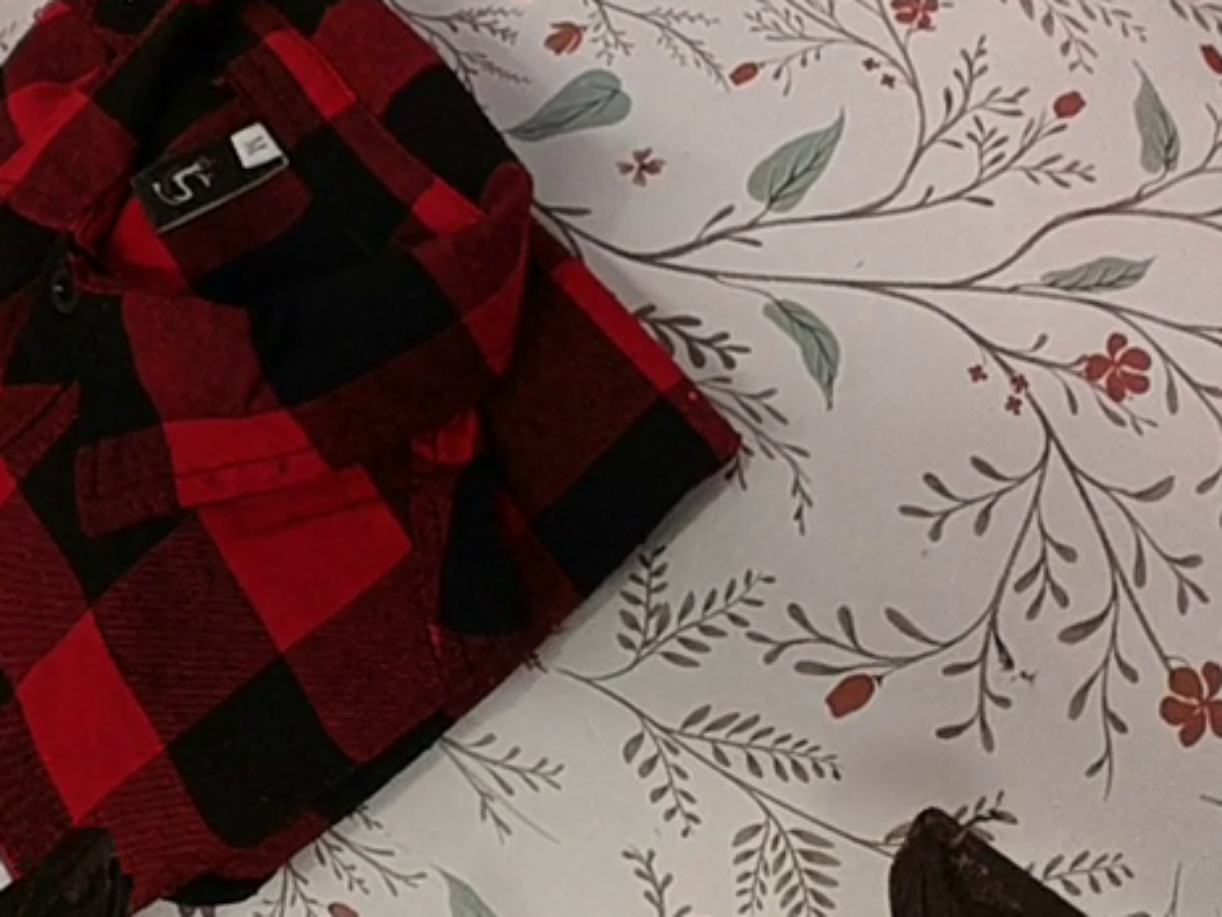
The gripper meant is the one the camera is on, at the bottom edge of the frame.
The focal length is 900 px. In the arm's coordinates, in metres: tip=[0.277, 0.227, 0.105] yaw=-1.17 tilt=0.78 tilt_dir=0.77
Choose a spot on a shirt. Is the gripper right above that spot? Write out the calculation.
Shirt: at (258, 434)
Going straight down, the gripper lands at: (658, 779)
Error right in the image ~ -0.073 m
Error up in the image ~ 0.074 m
Image right, in the arm's axes = (cos(yaw), sin(yaw)) = (cos(-1.17), sin(-1.17)) = (0.390, -0.921)
Image up, in the arm's axes = (-sin(yaw), cos(yaw)) = (0.921, 0.390)
Move = error right * image right + error up * image up = -0.073 * (0.390, -0.921) + 0.074 * (0.921, 0.390) = (0.040, 0.096) m
Goal = tip + move = (0.277, 0.227) + (0.040, 0.096) = (0.317, 0.323) m
Distance to move = sqrt(0.040**2 + 0.096**2) = 0.104 m
Lined up (within 0.02 m)? 0.104 >= 0.02, so no
